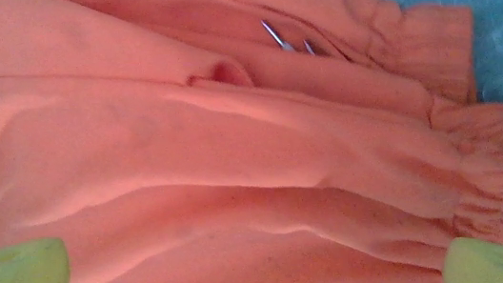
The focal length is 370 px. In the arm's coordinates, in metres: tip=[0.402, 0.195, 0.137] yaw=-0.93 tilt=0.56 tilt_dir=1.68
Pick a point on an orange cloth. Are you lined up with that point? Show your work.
Orange cloth: pixel (244, 192)
Going straight down, the gripper lands at: (334, 176)
Offset right in the picture: about -0.047 m
Offset up in the picture: about -0.018 m
Picture right, in the arm's axes = (cos(yaw), sin(yaw)) = (cos(-0.93), sin(-0.93)) = (0.598, -0.802)
Picture up, in the arm's axes = (-sin(yaw), cos(yaw)) = (0.802, 0.598)
Move = offset right * picture right + offset up * picture up = -0.047 * (0.598, -0.802) + (-0.018) * (0.802, 0.598) = (-0.043, 0.027) m
Goal = tip + move = (0.402, 0.195) + (-0.043, 0.027) = (0.359, 0.222) m
Length of the move = sqrt((-0.043)^2 + 0.027^2) = 0.051 m
Lined up (within 0.02 m)? 0.051 >= 0.02, so no
